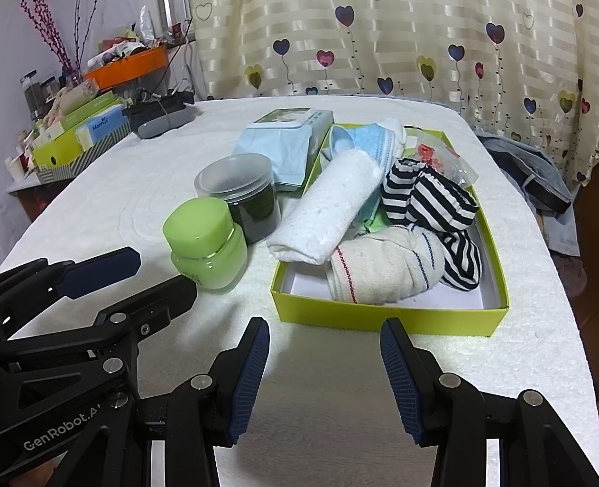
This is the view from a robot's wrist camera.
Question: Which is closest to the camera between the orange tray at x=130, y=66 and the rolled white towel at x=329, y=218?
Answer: The rolled white towel, I think.

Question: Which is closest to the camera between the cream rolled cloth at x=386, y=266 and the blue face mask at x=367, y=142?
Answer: The cream rolled cloth, I think.

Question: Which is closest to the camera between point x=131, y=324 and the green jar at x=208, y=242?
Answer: Point x=131, y=324, I think.

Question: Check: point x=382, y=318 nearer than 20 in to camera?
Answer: yep

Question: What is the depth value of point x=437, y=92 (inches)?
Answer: The camera is 26.5 in from point x=437, y=92.

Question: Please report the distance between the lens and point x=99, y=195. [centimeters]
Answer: The depth is 38.9 cm.

